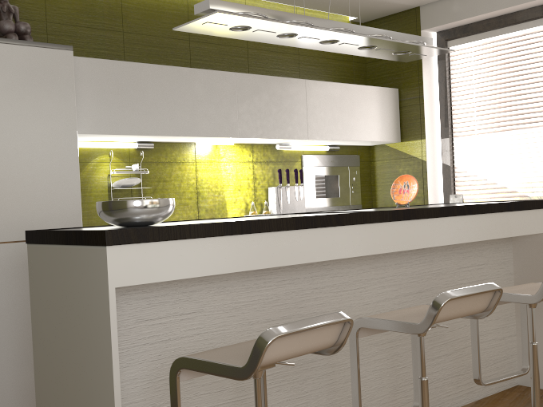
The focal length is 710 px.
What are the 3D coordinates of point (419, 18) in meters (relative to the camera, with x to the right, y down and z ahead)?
(1.15, -1.44, 5.66)

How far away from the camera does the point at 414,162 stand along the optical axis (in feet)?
18.8

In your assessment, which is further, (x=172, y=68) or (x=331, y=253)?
(x=172, y=68)

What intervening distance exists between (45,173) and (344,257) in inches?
63.5

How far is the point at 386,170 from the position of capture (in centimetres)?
595

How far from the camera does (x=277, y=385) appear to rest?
310 cm

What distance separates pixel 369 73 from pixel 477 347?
10.5ft

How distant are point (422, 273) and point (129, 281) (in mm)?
1933

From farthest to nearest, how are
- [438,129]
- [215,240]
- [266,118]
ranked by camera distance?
[438,129]
[266,118]
[215,240]

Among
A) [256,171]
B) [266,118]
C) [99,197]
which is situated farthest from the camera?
[256,171]

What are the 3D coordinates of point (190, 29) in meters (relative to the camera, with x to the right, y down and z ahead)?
(-0.36, -0.77, 3.15)

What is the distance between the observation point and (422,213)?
11.4 ft

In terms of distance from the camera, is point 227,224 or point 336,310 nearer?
point 227,224

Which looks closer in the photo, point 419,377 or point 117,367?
point 117,367

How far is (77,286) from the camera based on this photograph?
8.17ft

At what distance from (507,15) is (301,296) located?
3.16 m

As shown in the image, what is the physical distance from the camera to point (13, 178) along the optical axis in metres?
3.49

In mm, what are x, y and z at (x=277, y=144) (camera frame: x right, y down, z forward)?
(43, -445, 5325)

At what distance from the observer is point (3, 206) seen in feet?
11.3

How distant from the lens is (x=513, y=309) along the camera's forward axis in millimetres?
4428

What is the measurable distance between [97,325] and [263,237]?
75 centimetres

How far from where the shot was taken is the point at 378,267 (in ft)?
11.8

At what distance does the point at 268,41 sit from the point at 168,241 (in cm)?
141
